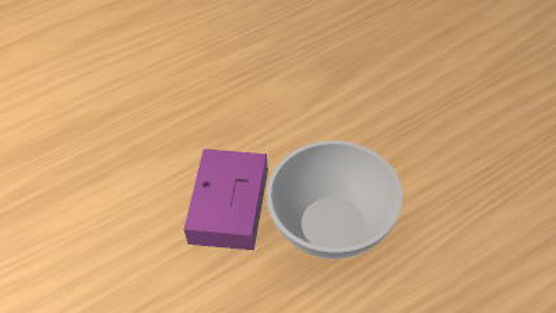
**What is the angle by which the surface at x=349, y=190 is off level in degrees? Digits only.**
50

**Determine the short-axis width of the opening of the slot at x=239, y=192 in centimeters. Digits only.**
1.0

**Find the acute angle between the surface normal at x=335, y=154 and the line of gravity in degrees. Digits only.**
74

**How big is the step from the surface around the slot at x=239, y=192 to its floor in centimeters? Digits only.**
0.4

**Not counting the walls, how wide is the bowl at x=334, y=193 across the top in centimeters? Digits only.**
9.1

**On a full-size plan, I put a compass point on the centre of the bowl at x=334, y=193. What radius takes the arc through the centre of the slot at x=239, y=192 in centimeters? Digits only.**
7.3

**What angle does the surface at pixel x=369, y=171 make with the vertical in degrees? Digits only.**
23

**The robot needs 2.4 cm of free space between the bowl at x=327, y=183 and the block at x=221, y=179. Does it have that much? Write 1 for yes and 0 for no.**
0

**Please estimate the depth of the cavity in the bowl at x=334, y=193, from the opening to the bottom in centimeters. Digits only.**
4.0

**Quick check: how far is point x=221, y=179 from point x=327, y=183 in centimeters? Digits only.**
8.2

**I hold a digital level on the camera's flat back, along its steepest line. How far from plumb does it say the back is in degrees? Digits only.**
52

